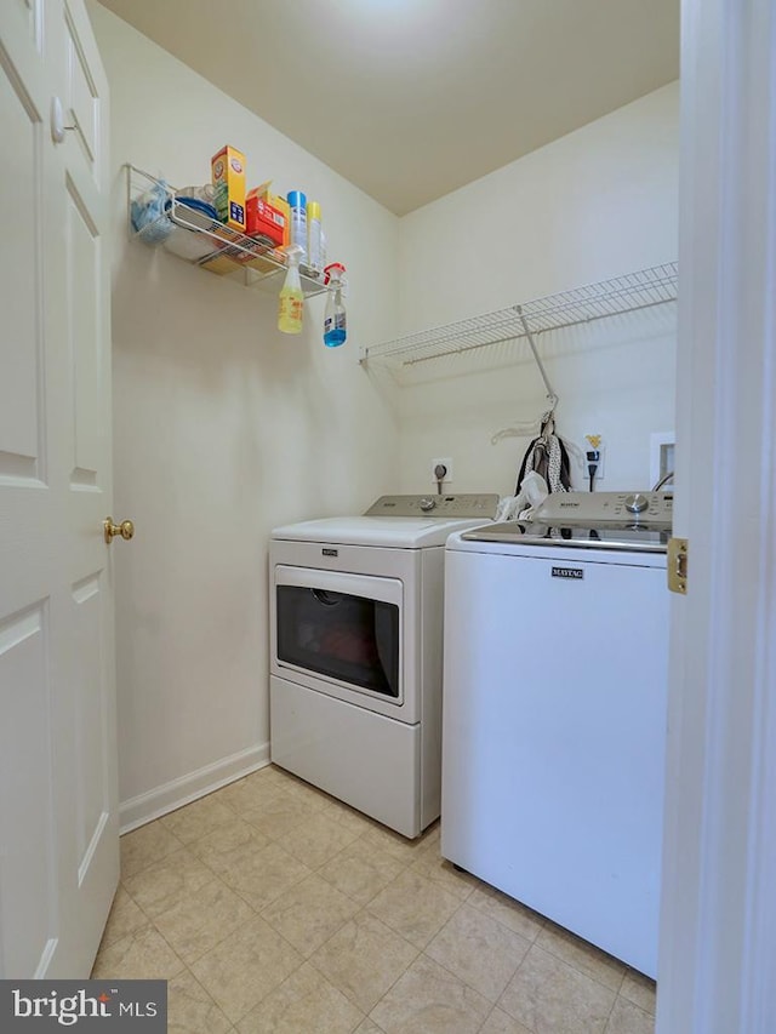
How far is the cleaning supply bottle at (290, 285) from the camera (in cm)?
151.5
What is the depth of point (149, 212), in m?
1.384
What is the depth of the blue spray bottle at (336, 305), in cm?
175.1
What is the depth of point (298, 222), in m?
1.610
